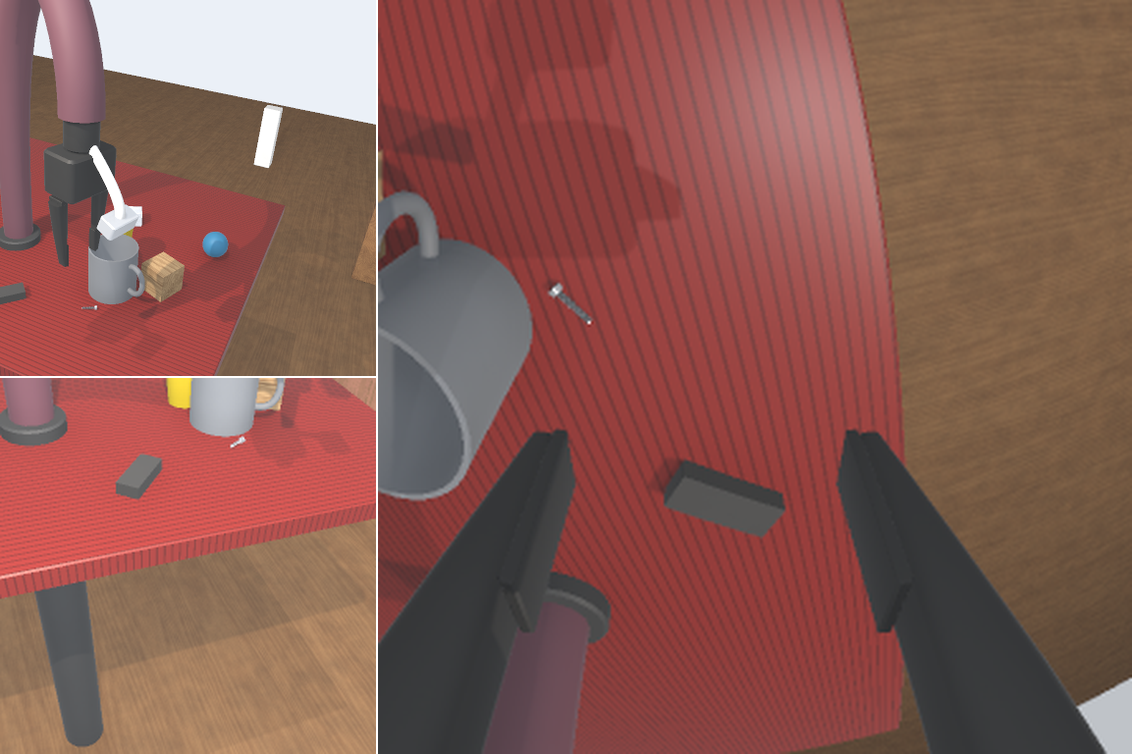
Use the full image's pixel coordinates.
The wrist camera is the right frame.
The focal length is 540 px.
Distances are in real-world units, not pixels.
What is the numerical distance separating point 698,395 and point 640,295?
0.069 metres

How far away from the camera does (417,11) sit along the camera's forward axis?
0.579 ft

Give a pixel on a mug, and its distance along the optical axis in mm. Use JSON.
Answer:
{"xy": [381, 385], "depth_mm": 241}

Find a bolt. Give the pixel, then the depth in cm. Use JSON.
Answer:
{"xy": [556, 292], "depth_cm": 25.5}

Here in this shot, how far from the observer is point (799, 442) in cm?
33.0

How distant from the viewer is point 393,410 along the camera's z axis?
24.1 cm

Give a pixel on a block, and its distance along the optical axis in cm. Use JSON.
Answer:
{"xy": [722, 499], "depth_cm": 32.8}

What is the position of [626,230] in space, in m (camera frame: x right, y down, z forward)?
(-0.062, -0.070, 0.250)

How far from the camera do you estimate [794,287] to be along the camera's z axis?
0.275 metres

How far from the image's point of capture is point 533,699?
0.299 meters

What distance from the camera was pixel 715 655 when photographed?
1.530 feet

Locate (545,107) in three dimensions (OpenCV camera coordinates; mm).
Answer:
(-97, -122, 213)

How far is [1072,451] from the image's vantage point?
154.1 centimetres

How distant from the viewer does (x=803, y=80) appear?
8.65 inches
